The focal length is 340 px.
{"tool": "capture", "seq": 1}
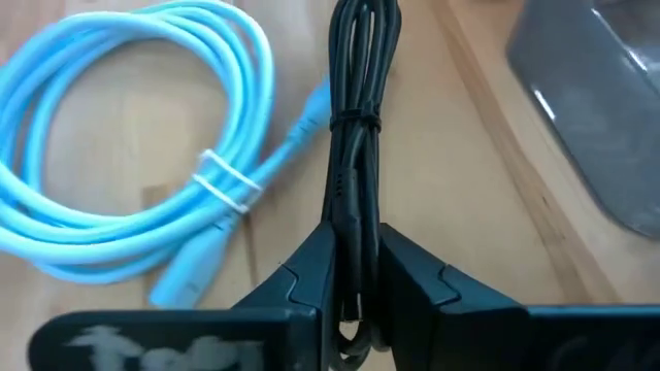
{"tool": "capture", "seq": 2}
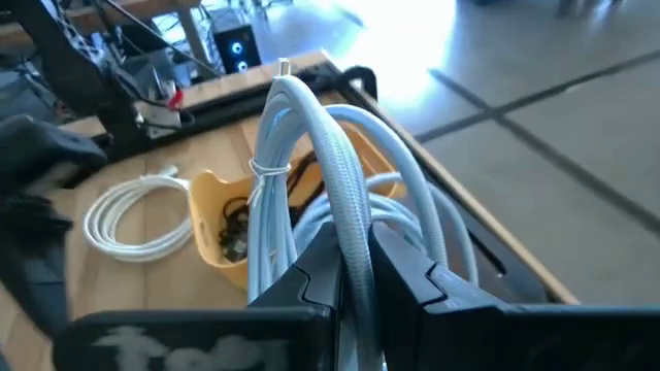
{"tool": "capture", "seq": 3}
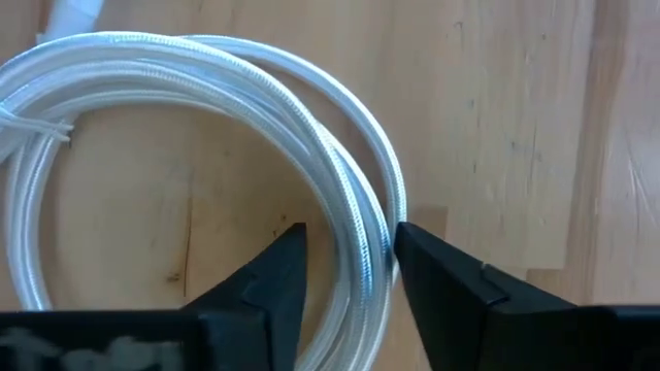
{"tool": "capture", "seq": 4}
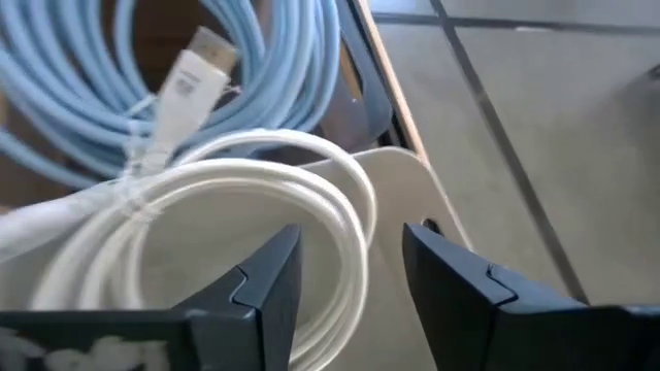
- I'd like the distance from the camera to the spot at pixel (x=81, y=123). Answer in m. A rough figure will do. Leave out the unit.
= 0.14
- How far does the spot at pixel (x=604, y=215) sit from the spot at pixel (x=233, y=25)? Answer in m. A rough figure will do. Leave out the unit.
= 1.99
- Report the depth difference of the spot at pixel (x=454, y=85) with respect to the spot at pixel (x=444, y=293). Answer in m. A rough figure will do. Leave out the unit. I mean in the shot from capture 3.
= 0.03
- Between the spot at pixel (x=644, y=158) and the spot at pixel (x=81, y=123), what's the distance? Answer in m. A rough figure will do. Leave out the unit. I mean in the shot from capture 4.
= 2.51
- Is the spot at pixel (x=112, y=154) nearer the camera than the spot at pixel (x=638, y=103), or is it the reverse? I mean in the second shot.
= spot at pixel (x=112, y=154)
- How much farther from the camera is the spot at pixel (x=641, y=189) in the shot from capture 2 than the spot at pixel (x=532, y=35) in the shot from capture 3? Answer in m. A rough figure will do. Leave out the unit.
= 1.34
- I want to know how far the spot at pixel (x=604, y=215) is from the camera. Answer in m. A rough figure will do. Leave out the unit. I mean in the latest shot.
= 1.60
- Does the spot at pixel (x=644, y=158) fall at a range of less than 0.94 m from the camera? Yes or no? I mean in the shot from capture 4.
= No
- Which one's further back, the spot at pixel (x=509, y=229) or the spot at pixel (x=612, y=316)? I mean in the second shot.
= spot at pixel (x=509, y=229)
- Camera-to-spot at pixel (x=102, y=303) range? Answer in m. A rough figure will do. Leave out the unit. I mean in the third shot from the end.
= 0.37
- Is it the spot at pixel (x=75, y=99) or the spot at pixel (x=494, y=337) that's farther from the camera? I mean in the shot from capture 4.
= spot at pixel (x=75, y=99)
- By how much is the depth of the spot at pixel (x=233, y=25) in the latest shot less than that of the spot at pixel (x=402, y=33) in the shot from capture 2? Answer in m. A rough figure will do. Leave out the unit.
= 2.60
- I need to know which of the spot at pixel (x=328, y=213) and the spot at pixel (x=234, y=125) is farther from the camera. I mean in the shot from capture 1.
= spot at pixel (x=234, y=125)
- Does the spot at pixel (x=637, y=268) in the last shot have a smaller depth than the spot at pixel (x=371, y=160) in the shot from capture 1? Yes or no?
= No
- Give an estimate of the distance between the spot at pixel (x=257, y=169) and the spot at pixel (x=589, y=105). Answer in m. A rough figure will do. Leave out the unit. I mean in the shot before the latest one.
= 0.11
